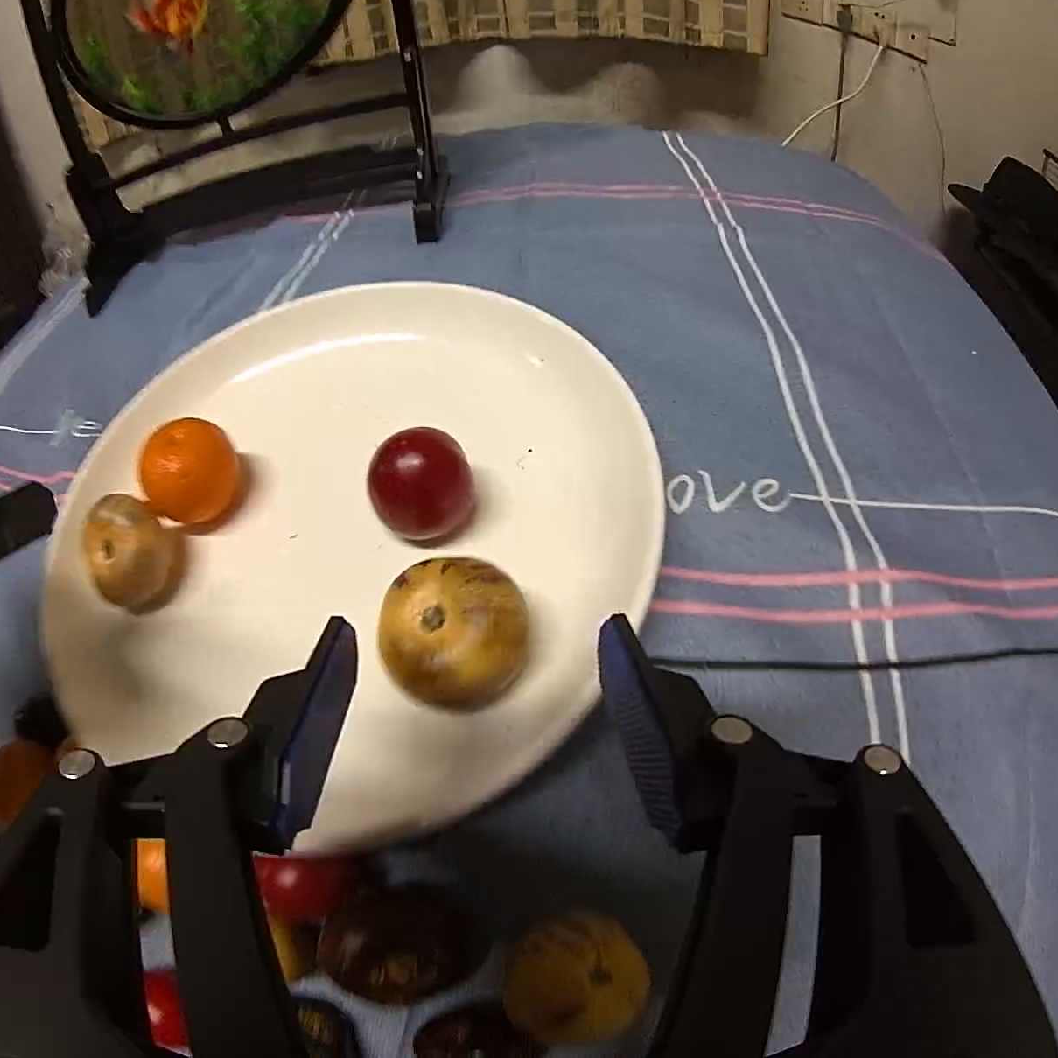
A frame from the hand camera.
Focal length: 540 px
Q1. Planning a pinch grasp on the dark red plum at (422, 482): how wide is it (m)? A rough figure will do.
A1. Around 0.04 m across.

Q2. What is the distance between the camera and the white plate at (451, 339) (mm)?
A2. Approximately 249 mm.

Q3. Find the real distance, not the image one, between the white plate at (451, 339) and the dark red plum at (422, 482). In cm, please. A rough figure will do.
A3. That's roughly 10 cm.

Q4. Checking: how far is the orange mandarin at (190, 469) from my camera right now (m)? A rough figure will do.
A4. 0.19 m.

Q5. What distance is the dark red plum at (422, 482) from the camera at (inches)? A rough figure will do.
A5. 7 in, roughly.

